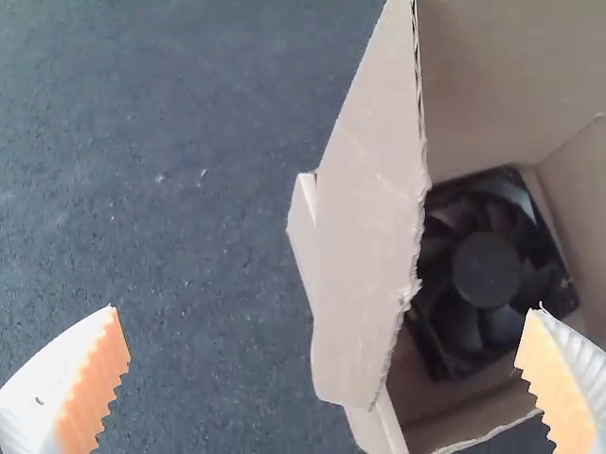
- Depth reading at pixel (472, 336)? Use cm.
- 27.2 cm.
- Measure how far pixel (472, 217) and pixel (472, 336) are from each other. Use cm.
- 6.9 cm.
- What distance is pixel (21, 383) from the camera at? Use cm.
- 8.9 cm.
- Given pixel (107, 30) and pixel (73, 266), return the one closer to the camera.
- Pixel (73, 266).
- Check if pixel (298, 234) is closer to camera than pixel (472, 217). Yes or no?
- Yes.
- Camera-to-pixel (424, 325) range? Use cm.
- 27.9 cm.
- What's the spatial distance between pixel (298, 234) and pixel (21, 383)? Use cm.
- 17.0 cm.
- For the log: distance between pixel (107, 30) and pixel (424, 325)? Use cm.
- 28.3 cm.
